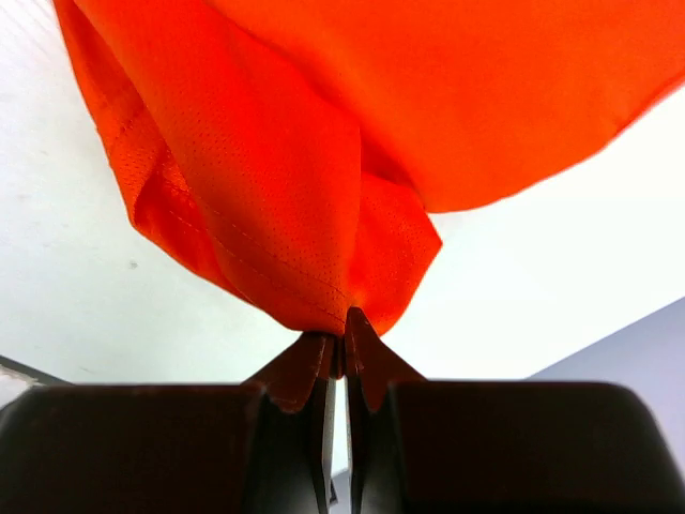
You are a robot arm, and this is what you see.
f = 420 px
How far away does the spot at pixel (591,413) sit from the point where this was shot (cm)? 3.1 centimeters
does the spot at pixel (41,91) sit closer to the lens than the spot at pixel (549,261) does yes
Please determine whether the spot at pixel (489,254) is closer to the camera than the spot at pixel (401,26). no
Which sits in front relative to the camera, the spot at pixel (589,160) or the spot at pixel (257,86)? the spot at pixel (257,86)
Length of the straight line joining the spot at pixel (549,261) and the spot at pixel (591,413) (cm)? 31.1 centimeters
